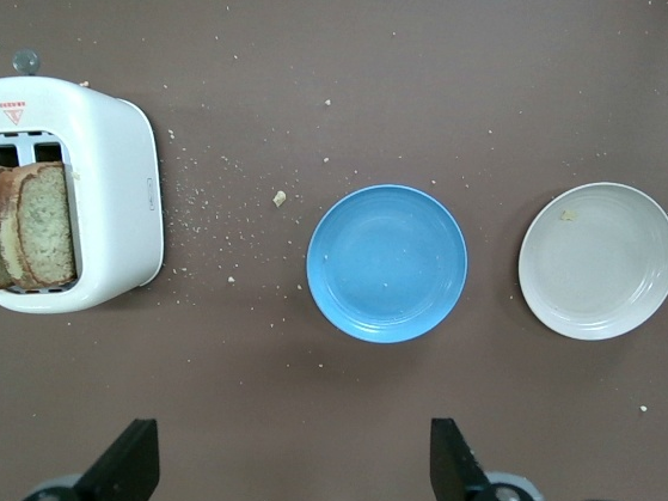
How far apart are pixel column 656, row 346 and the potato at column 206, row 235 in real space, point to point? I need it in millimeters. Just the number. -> Not in frame.
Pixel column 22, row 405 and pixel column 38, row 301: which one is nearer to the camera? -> pixel column 38, row 301
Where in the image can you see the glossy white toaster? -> column 106, row 195
